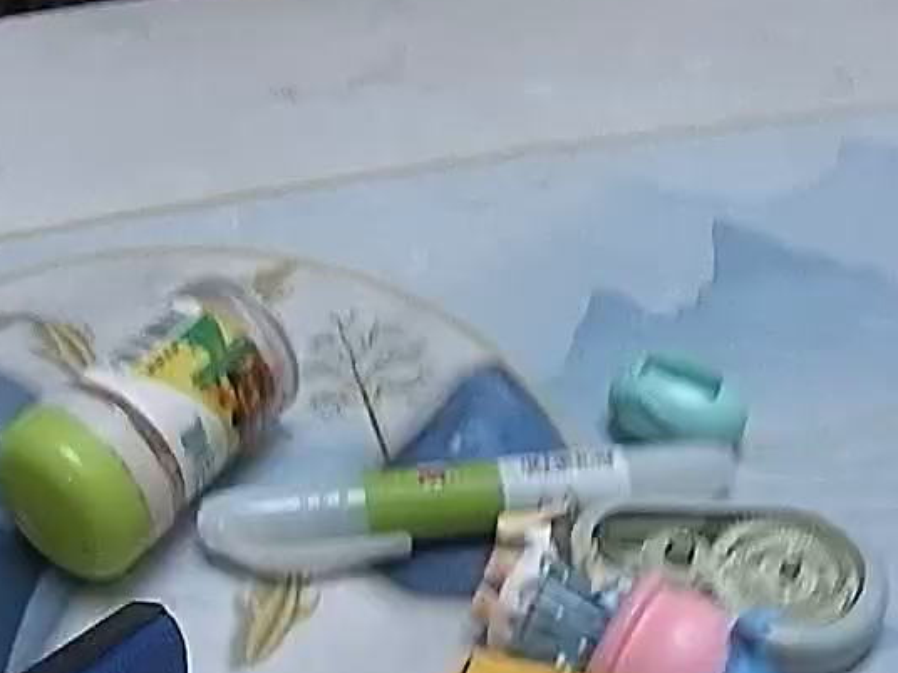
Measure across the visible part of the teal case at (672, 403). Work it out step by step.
Real span ≈ 3.8 cm
Endpoints: (609, 398), (746, 410)
Apparent span = sqrt((746 - 609)^2 + (410 - 398)^2) = 138 px
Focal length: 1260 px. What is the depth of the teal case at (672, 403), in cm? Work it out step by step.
Depth = focal length * real span / apparent span = 1260 * 3.8 / 138 = 34.7 cm
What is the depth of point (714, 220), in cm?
45.9
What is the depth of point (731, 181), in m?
0.48
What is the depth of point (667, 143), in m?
0.50
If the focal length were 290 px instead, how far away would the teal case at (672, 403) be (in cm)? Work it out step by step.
Depth = focal length * real span / apparent span = 290 * 3.8 / 138 = 8.0 cm
